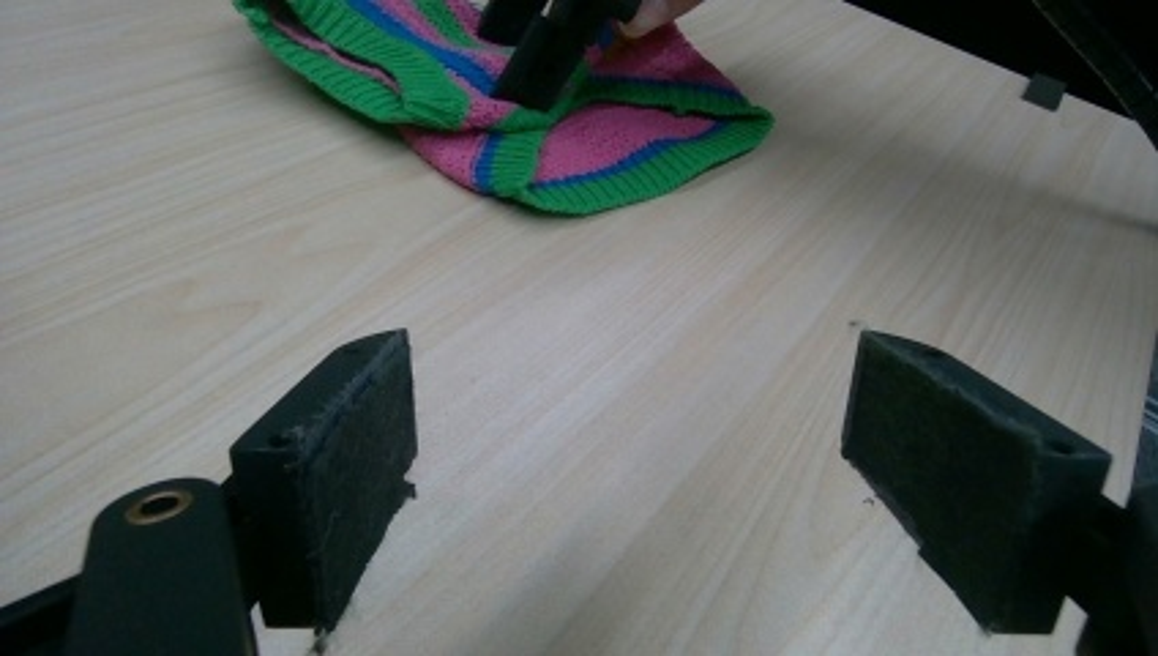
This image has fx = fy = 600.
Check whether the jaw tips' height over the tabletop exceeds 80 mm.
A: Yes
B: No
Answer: B
